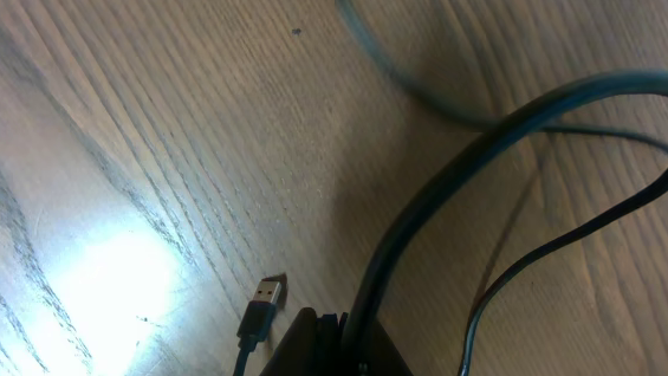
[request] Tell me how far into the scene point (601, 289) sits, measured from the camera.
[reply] roughly 23.5 centimeters
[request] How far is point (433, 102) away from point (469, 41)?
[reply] roughly 4.1 centimeters
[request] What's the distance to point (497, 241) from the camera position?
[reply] roughly 22.3 centimeters
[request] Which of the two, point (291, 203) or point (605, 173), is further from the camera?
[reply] point (605, 173)
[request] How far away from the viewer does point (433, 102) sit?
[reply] roughly 21.4 centimeters
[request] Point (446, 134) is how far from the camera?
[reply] roughly 21.6 centimeters
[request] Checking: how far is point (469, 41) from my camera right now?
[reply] roughly 21.7 centimeters
